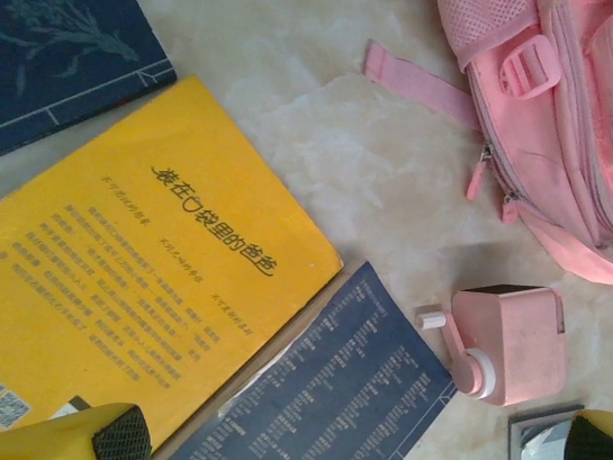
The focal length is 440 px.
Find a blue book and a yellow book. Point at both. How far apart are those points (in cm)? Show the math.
Blue book: at (294, 456), depth ~ 27.6 cm
Yellow book: at (159, 253), depth ~ 23.8 cm
Difference in the image plane ~ 14.3 cm
Depth difference = 27.6 - 23.8 = 3.8 cm
Straight-line distance = sqrt(difference in the image plane**2 + depth difference**2) = sqrt(14.3**2 + 3.8**2) = 14.8 cm
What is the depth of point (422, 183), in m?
0.329
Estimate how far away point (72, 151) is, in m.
0.233
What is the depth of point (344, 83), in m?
0.303
